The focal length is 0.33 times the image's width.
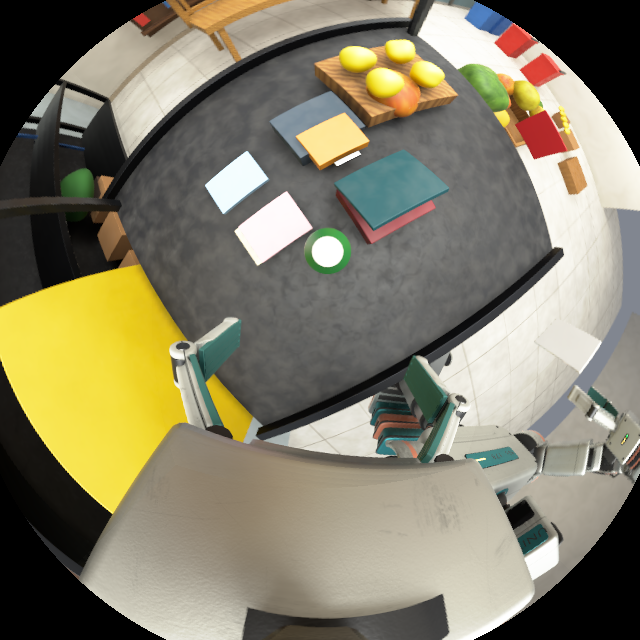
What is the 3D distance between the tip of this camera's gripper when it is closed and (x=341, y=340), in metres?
0.351

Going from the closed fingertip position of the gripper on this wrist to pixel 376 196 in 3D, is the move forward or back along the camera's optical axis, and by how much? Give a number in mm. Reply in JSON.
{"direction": "forward", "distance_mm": 143}

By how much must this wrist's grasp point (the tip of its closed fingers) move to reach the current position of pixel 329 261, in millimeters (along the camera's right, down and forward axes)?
(5, -89, 56)

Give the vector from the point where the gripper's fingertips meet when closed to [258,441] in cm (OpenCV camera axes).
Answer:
(-2.3, 0.9, -11.8)

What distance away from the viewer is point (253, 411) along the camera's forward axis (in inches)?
23.96

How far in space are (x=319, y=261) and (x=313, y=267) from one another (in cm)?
7.5

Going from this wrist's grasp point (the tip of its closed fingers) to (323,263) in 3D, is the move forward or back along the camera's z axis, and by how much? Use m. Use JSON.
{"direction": "forward", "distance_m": 0.057}

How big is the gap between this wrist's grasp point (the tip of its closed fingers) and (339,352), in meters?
0.364

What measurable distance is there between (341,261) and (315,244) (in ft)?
0.215

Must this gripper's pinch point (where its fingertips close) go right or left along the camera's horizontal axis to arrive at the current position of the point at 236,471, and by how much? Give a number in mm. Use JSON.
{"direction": "left", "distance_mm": 24}

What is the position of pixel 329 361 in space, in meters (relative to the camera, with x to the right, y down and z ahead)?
(0.024, 0.106, 0.537)

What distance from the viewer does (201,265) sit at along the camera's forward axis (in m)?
0.467

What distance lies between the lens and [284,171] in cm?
39.2

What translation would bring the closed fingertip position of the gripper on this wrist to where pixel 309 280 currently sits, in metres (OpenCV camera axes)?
(-0.029, -0.114, 0.302)

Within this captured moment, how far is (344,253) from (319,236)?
4.0 cm

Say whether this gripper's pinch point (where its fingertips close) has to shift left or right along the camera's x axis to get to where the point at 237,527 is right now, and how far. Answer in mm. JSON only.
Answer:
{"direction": "left", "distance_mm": 21}

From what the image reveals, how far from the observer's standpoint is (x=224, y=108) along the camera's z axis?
32.2 centimetres

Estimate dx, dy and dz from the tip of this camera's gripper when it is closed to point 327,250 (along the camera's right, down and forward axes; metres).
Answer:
(0.003, -0.101, 0.052)

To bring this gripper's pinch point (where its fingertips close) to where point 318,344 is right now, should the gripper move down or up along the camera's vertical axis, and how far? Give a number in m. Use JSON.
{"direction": "down", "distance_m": 0.035}

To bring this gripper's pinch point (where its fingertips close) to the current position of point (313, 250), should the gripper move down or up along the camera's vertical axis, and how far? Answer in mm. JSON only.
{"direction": "up", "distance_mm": 101}
